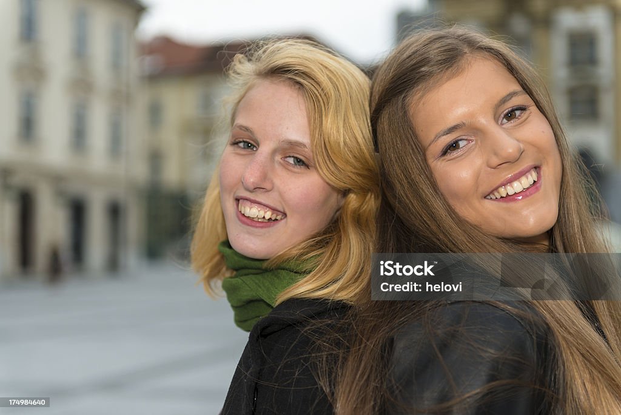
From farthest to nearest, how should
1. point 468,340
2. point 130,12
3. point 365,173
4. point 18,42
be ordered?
point 130,12 → point 18,42 → point 365,173 → point 468,340

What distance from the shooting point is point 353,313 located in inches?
56.0

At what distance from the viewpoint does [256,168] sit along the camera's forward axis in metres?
1.76

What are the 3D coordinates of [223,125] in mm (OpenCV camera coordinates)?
(-276, -261, 2379)

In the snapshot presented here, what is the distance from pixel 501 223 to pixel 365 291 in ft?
0.99

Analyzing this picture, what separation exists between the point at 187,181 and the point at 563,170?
4615 centimetres

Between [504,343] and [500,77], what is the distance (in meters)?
0.70

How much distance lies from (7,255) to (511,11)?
21461 mm

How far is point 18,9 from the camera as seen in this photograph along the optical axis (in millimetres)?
23516

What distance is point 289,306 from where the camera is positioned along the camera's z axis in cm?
149

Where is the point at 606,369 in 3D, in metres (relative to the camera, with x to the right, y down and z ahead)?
(0.52, 0.29, 1.33)

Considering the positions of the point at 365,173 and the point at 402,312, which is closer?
the point at 402,312

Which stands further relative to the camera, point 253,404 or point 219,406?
point 219,406

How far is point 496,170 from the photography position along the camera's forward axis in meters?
1.50

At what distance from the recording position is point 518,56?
169 centimetres

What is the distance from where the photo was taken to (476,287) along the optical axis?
1.21 m

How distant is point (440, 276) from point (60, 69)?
2633 cm

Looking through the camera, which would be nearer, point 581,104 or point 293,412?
point 293,412

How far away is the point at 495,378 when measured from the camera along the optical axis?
1.11 metres

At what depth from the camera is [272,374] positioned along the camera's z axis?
4.78 feet

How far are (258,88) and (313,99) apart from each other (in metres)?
0.17

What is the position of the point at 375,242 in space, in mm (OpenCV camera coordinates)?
(131, 71, 1521)

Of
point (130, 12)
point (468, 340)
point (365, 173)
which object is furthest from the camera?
point (130, 12)
